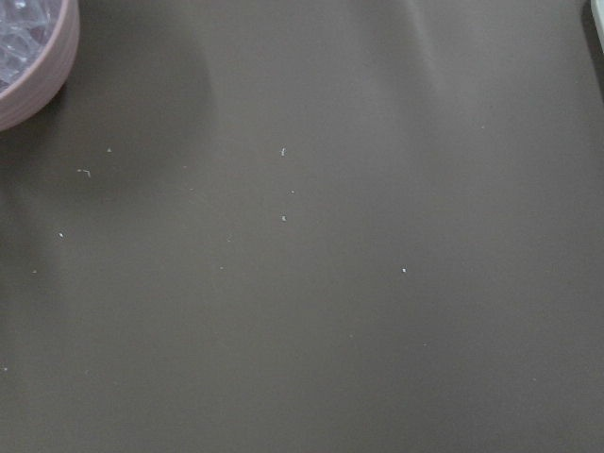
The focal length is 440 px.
Give me the depth of the spot at pixel (92, 207). I need it in cm.
=> 36.5 cm
Estimate the camera's range to the spot at pixel (556, 412). I need it in cm.
=> 37.8 cm
Estimate the distance that separates the spot at pixel (349, 338) and the spot at pixel (383, 162). I need it in cm.
=> 15.8 cm
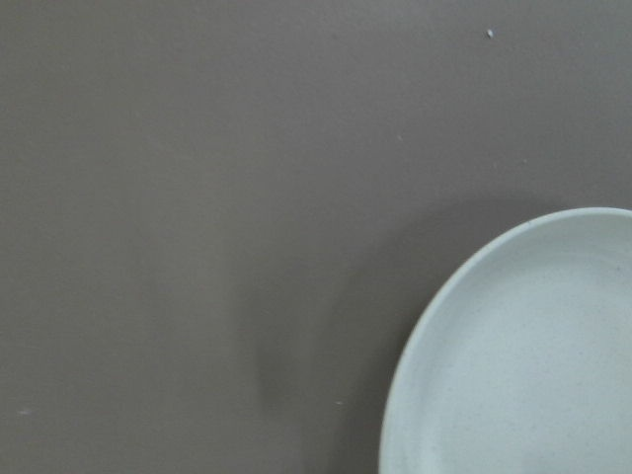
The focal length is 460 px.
Give me the depth of the spot at pixel (254, 269). I need it in cm.
=> 19.0 cm
Estimate the camera's range to the spot at pixel (172, 322). I need it in cm.
=> 18.1 cm
Estimate the distance that separates the spot at pixel (499, 22) and the spot at pixel (254, 269). I need it in cm.
=> 17.2 cm
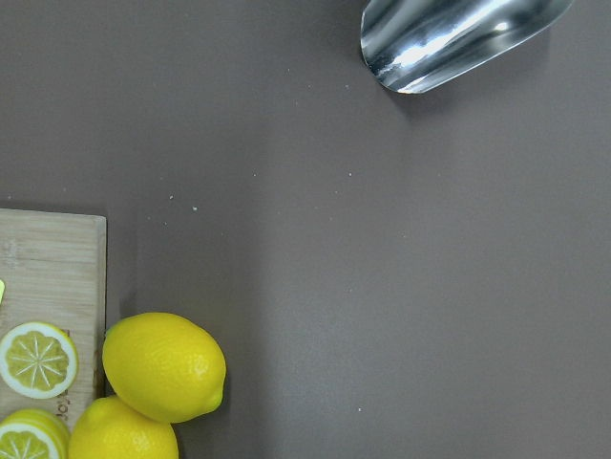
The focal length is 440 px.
Give me the depth of the spot at pixel (463, 297). I need it in cm.
=> 33.4 cm
Estimate the camera's range to the spot at pixel (519, 359). I need it in cm.
=> 33.8 cm
Estimate the distance that separates the spot at pixel (235, 49) and the spot at pixel (403, 87). I need it in cm.
=> 12.4 cm
